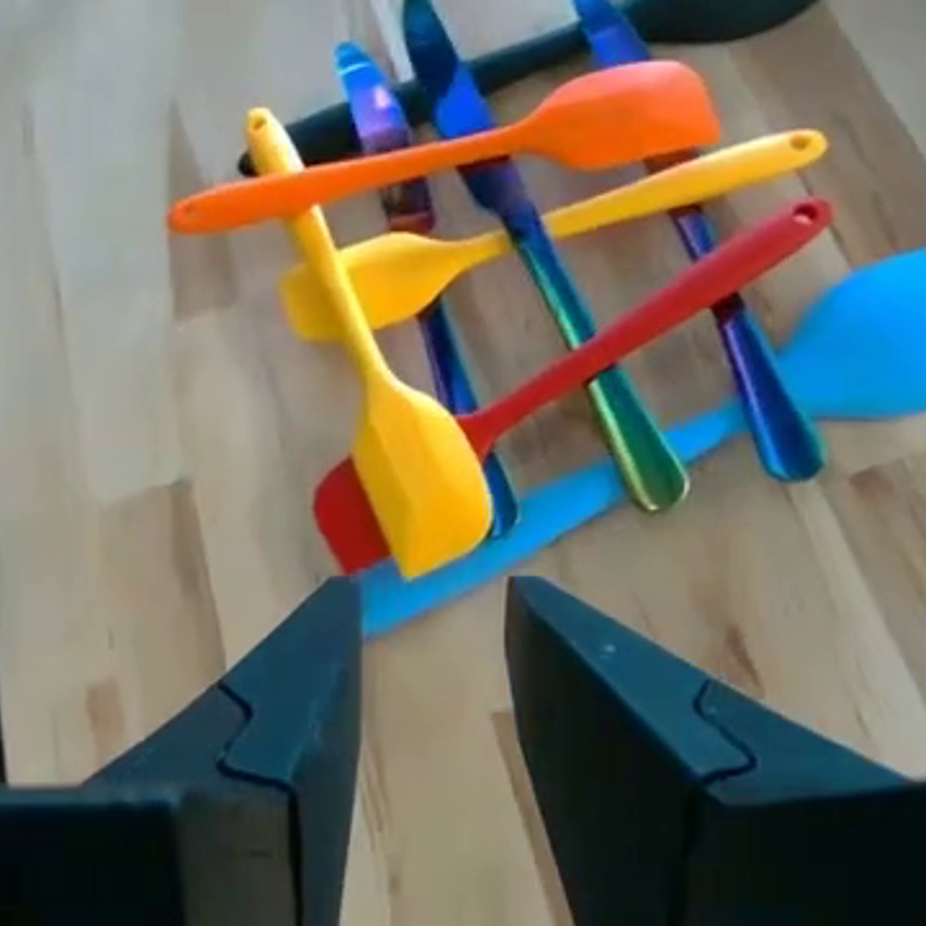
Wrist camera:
Which direction, right or left, in the image should the slim iridescent blue-purple utensil at pixel (788, 438) be carried to place it onto the yellow spatula at pixel (405, 266)? Answer in JSON.
Answer:
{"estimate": "left"}
To move the yellow spatula at pixel (405, 266) onto the spot of the orange utensil at pixel (626, 114) by the shortest path, which way does it go in the image, left or right? Answer in JSON.
Answer:
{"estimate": "right"}
After mirroring the image left-to-right, which would appear higher, the orange utensil at pixel (626, 114) or the slim iridescent blue-purple utensil at pixel (788, 438)? Answer in JSON.
Answer:
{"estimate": "the orange utensil"}
